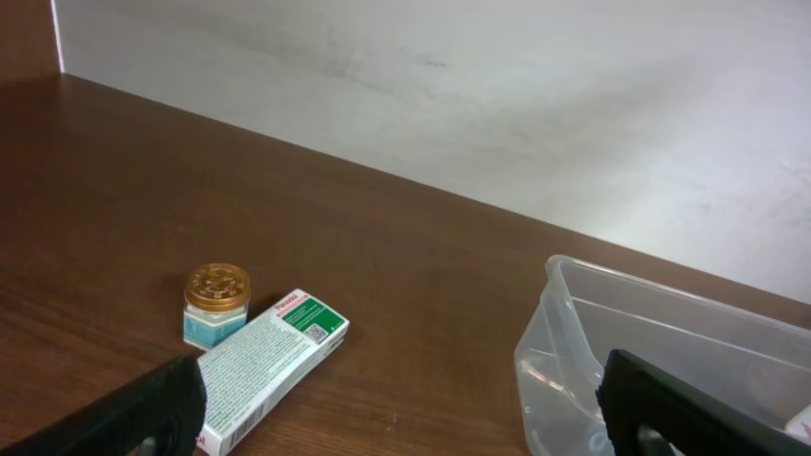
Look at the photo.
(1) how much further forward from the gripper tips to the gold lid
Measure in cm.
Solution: 15.0
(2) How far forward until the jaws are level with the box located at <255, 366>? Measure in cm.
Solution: 11.5
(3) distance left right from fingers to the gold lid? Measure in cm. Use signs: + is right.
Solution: -12.1
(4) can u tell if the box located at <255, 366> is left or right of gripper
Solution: left
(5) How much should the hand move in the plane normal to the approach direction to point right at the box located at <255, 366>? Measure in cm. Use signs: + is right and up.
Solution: -9.1, -11.2
